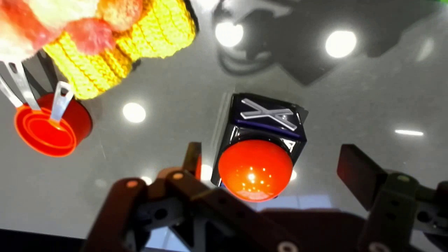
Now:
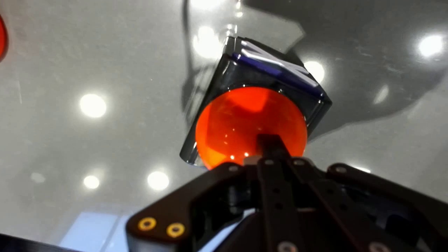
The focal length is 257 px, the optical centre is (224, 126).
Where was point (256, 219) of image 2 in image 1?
on the gripper
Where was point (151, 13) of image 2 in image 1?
[180, 93]
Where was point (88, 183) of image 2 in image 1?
hidden
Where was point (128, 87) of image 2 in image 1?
[173, 139]
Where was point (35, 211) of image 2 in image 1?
hidden
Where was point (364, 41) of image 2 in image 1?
[335, 85]
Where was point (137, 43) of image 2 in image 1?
[174, 112]
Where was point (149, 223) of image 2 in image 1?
on the gripper
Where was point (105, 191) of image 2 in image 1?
hidden
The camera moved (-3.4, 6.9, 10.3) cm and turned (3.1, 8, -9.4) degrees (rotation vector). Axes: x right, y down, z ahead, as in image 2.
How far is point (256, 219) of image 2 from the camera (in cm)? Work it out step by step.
In image 1: it moves with the camera, so can't triangulate
Estimated depth ≈ 9.1 cm
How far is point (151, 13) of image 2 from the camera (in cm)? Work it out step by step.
In image 1: (180, 93)
Lens distortion: small
With the camera's turn undone = (180, 93) rotated by (-3.1, -8, 9.4) degrees = (148, 96)
Disparity in y = 96 - 13 = 83 px
Pixels from centre = 96 - 126 = -30 px
Depth = (focal length × move down - pixels from centre × move ahead) / disparity = (257 × 6.9 - (-30) × 10.3) / 83 = (1773.3 - (-309)) / 83 = 2082.3 / 83 = 25.1 cm
